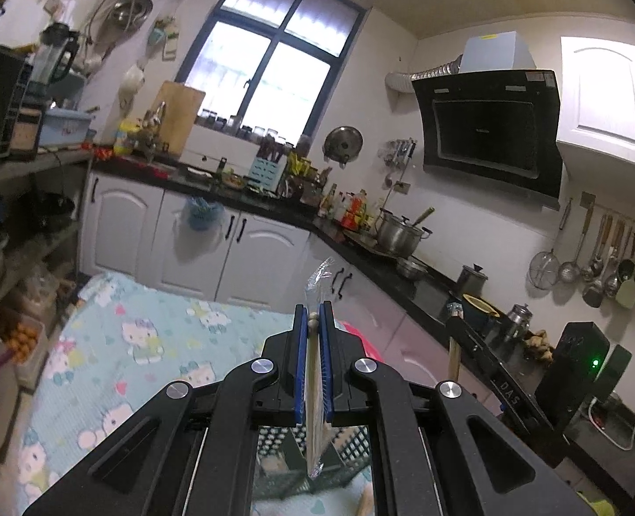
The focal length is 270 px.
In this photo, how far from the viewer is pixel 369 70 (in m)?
1.816

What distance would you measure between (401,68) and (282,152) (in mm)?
1355

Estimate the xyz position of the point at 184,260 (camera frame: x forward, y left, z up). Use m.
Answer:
(1.319, 0.704, -0.019)

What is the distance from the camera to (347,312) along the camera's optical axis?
111.6 cm

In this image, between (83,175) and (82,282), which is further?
(82,282)

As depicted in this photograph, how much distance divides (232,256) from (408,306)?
37.81 inches

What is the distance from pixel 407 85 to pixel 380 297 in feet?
5.538

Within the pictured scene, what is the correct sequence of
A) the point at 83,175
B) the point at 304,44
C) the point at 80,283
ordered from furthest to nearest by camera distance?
1. the point at 304,44
2. the point at 80,283
3. the point at 83,175

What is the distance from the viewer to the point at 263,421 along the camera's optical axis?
6.3 cm

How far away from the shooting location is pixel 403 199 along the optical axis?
174.8 centimetres

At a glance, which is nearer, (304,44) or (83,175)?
(83,175)

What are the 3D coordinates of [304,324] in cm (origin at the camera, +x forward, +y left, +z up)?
(10.8, 0.5, -2.7)

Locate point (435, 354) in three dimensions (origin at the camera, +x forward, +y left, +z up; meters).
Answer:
(0.707, -0.343, -0.283)

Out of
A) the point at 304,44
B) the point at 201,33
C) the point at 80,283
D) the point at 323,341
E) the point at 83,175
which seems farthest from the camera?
the point at 304,44

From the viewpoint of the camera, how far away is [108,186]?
3.294ft

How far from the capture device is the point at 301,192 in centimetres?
188.0

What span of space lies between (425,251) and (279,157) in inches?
46.43

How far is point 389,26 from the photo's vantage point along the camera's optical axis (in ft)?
5.576

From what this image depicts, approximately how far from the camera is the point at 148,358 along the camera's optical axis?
1.346ft

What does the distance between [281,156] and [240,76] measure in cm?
72.0

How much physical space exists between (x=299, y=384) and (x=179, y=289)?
151.6 centimetres

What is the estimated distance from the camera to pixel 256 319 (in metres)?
0.703
